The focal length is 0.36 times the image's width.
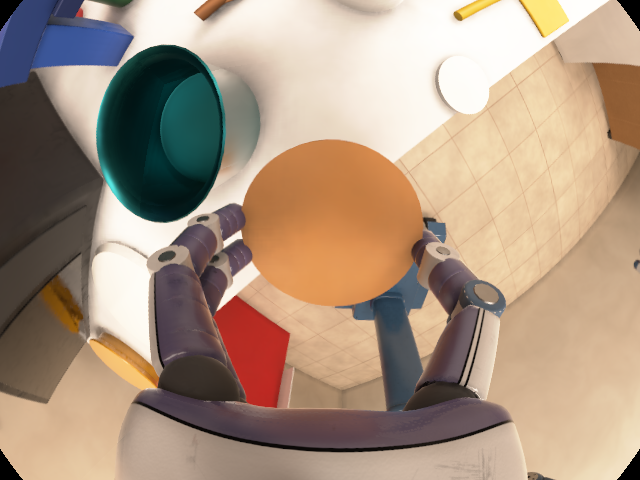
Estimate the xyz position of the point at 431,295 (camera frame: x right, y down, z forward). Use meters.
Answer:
(0.783, 0.390, 1.457)

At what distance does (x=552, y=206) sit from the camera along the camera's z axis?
41.25 inches

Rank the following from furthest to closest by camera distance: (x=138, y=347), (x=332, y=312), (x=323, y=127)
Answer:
1. (x=332, y=312)
2. (x=138, y=347)
3. (x=323, y=127)

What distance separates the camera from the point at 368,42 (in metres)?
0.15

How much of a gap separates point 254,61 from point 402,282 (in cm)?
108.5

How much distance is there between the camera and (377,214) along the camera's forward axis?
4.42 inches

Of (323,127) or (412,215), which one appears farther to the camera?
(323,127)

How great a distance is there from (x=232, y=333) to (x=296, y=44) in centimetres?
148.7

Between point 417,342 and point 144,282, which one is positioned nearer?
point 144,282

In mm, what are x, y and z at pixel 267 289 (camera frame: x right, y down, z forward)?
(-352, 332, 1492)

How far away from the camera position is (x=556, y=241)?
3.856 feet

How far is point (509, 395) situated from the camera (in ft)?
3.25

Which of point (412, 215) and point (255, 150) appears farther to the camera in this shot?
point (255, 150)

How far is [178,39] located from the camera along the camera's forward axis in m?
0.14

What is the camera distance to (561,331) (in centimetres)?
94.2

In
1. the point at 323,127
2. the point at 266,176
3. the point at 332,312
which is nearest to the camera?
the point at 266,176

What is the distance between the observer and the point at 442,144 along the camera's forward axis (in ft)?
3.21

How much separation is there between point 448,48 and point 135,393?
69.99 inches

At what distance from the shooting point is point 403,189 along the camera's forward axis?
0.343ft

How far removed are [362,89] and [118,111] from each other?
0.22 metres

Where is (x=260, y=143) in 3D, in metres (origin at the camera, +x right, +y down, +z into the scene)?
(-0.057, -0.093, 0.204)

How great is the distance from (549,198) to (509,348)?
1185 mm

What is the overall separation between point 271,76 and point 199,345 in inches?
8.54
